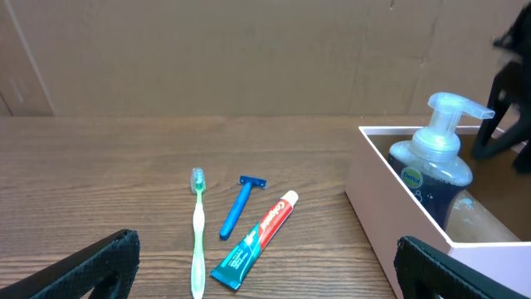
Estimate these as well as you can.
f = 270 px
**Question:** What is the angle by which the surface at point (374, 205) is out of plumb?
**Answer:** 1 degree

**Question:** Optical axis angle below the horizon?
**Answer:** 31 degrees

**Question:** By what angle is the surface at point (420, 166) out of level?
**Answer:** 56 degrees

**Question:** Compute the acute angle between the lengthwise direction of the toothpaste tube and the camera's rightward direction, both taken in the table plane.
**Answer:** 52 degrees

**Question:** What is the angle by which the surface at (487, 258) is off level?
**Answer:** 89 degrees

